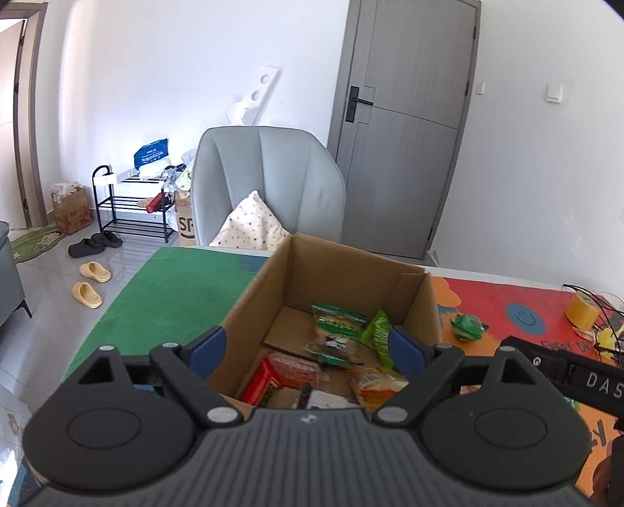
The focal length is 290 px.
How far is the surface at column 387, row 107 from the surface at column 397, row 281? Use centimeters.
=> My estimate is 161 centimetres.
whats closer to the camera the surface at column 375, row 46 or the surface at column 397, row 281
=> The surface at column 397, row 281, it seems.
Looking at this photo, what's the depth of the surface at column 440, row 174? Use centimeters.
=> About 173 centimetres.
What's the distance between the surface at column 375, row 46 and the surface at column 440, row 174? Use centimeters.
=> Somewhere around 93 centimetres.
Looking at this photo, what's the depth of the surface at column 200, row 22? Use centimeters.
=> Approximately 124 centimetres.
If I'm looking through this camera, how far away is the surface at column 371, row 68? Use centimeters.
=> I'd estimate 141 centimetres.
